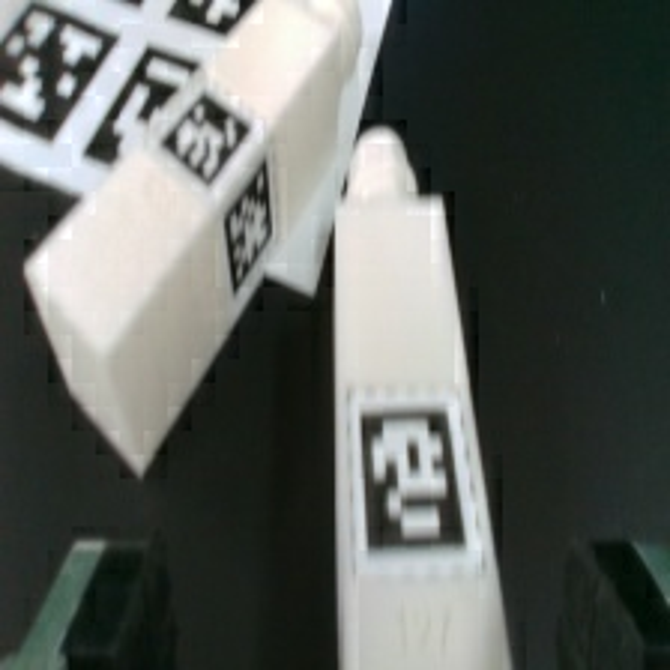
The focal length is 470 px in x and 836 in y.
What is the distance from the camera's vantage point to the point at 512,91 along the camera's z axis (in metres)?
0.206

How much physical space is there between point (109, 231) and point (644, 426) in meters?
0.155

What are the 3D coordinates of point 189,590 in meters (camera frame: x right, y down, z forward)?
(-0.037, 0.037, 0.118)

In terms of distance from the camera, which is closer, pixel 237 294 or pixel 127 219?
pixel 127 219

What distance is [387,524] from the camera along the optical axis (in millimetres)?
93

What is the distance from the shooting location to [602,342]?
0.154 meters

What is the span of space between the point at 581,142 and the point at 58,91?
0.216 meters

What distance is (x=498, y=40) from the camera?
0.730 ft

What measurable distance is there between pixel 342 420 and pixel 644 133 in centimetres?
16.9

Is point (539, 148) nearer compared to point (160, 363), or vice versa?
point (160, 363)

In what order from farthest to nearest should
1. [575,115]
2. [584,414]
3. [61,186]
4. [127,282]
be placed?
[575,115] → [61,186] → [584,414] → [127,282]

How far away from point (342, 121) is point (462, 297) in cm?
6.8

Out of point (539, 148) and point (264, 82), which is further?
point (539, 148)

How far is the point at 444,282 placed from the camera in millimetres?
119

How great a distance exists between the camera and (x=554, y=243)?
0.559ft

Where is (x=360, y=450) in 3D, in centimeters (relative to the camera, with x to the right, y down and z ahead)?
(0.4, 1.4, 10.0)

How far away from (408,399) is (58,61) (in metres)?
0.183

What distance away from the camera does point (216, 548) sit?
0.122 metres

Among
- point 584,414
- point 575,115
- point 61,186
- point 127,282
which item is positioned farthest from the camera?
point 575,115

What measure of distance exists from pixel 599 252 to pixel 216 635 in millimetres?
146

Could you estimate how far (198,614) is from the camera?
0.380ft

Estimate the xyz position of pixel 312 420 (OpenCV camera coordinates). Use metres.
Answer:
(-0.008, 0.015, 0.138)

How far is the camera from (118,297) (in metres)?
0.114
